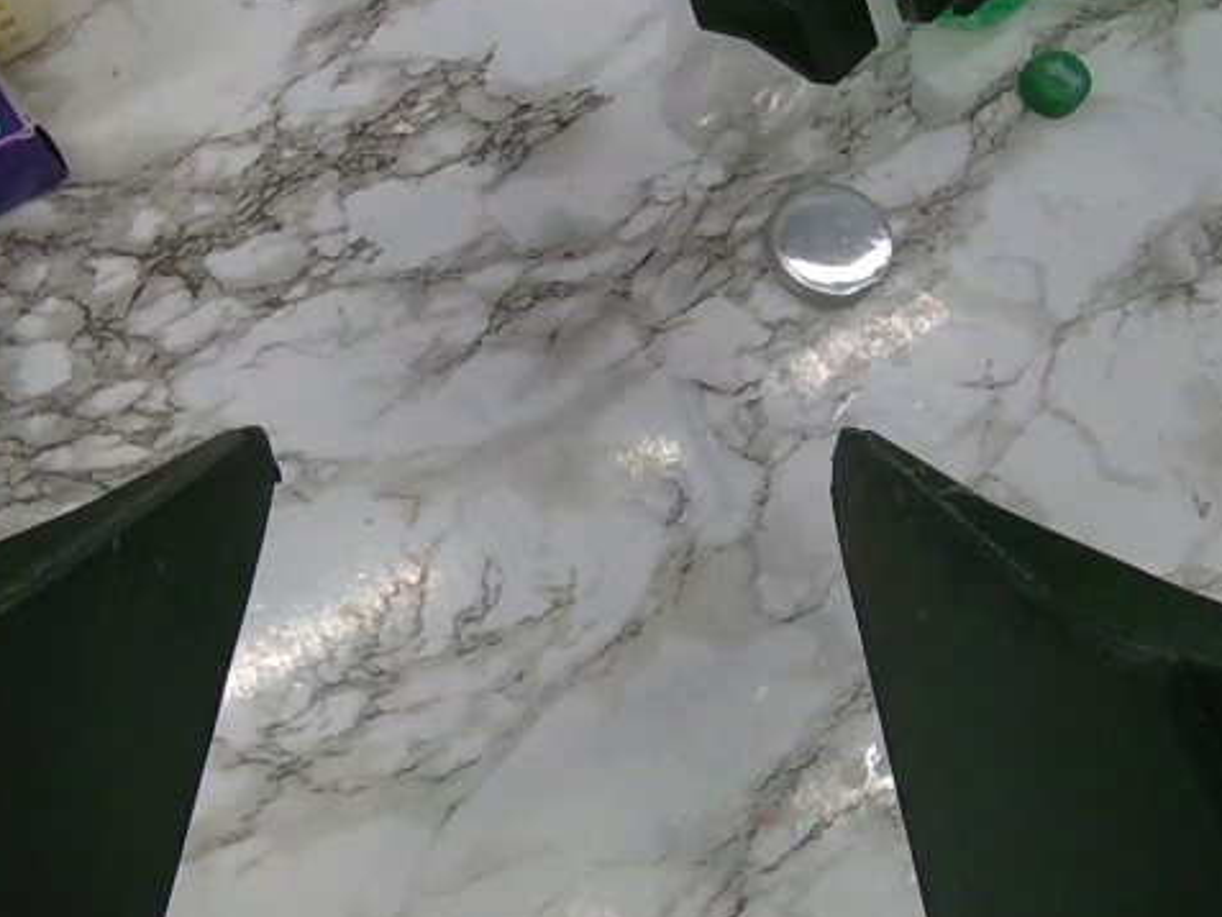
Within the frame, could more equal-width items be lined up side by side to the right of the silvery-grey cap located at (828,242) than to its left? No
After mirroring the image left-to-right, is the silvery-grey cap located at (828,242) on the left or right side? Left
